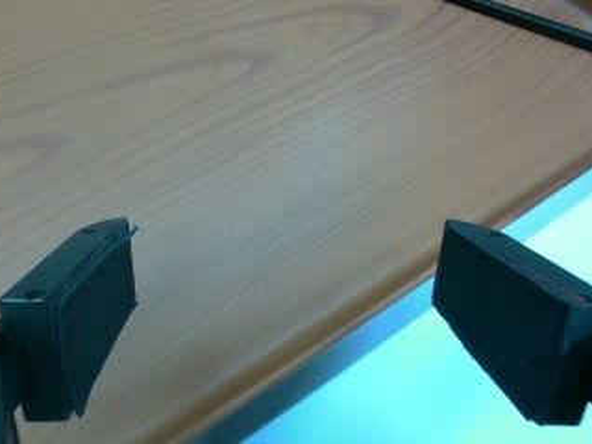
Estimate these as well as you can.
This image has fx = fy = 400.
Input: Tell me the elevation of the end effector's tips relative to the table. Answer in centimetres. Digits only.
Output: 2.9
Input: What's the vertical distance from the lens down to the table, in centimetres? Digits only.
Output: 13.3
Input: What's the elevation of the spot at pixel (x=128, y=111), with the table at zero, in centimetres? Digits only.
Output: 0.0
